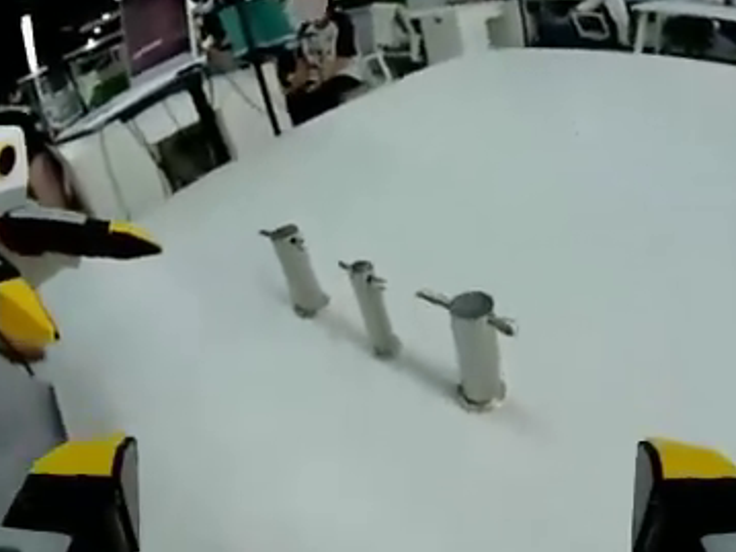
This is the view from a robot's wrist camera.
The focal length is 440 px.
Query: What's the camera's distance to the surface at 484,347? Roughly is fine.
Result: About 0.19 metres
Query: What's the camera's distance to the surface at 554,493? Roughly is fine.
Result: About 0.16 metres
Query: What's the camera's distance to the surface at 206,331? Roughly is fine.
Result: About 0.32 metres
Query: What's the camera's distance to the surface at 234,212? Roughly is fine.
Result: About 0.50 metres
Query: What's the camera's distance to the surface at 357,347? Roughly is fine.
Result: About 0.27 metres
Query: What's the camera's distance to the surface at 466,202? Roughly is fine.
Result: About 0.39 metres
